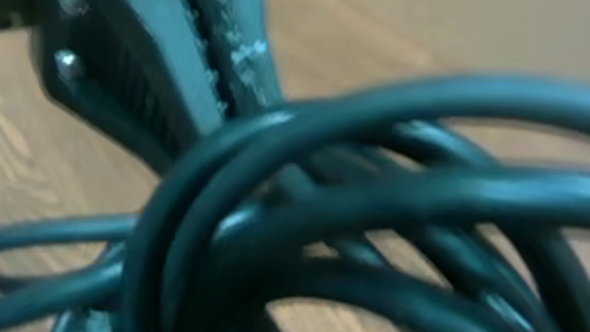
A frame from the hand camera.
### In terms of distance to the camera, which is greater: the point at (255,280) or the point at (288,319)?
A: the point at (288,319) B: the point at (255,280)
A

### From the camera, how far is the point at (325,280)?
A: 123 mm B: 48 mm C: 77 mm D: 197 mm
C

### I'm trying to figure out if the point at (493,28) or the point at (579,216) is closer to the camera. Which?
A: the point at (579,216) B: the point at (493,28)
A

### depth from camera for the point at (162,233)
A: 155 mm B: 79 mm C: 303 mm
B

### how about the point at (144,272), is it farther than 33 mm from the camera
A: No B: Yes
B

